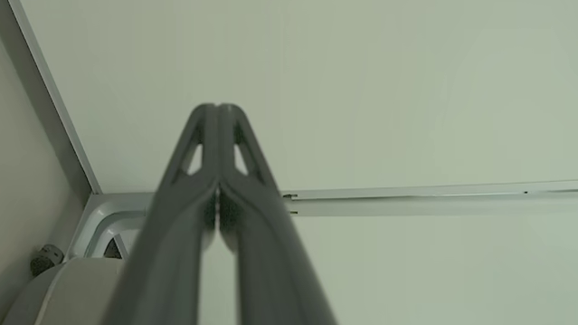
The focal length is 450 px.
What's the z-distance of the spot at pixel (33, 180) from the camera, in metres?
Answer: 0.786 metres
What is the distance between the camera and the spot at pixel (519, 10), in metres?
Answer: 0.663 metres
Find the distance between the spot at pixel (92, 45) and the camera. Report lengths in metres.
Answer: 0.674 metres
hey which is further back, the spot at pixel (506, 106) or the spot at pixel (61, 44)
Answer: the spot at pixel (506, 106)
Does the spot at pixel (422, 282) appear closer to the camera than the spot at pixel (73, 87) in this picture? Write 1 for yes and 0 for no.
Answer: 0
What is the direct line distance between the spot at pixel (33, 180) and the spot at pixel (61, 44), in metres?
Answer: 0.283 metres
